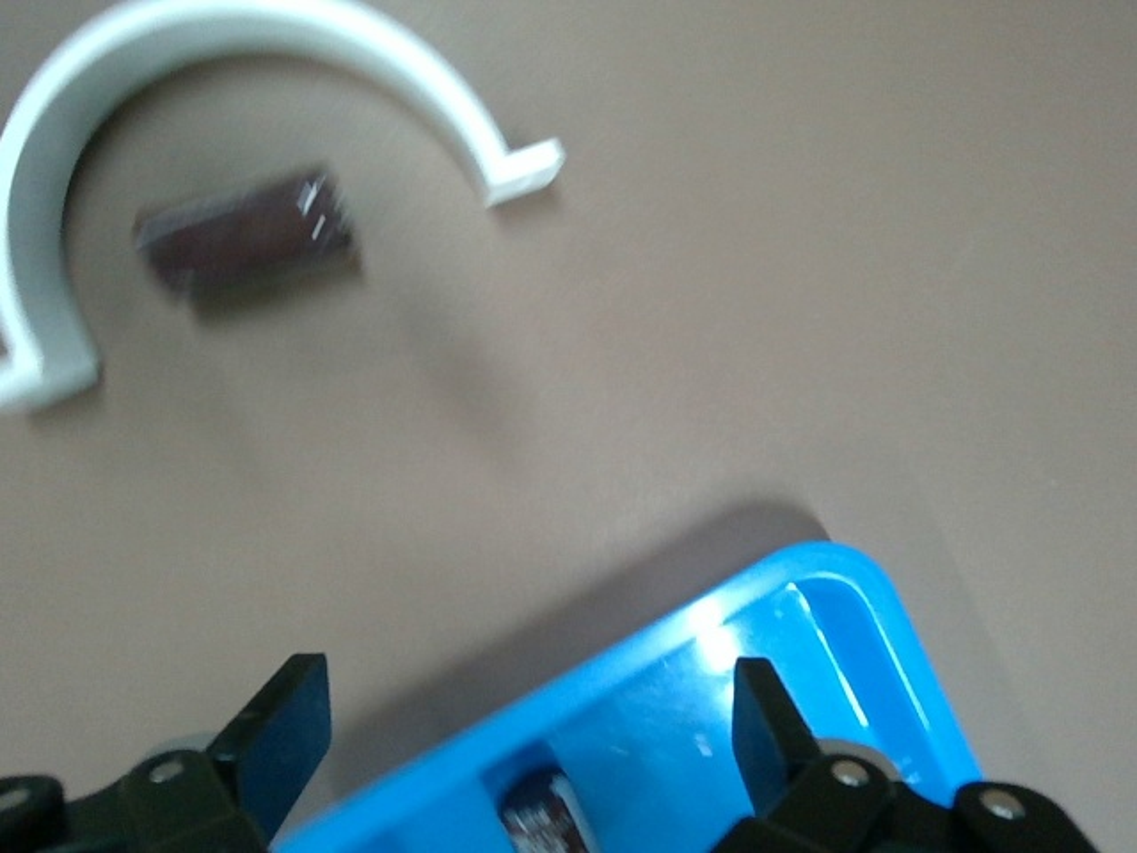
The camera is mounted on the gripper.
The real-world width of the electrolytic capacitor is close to 3 cm.
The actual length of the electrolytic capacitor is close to 6 cm.
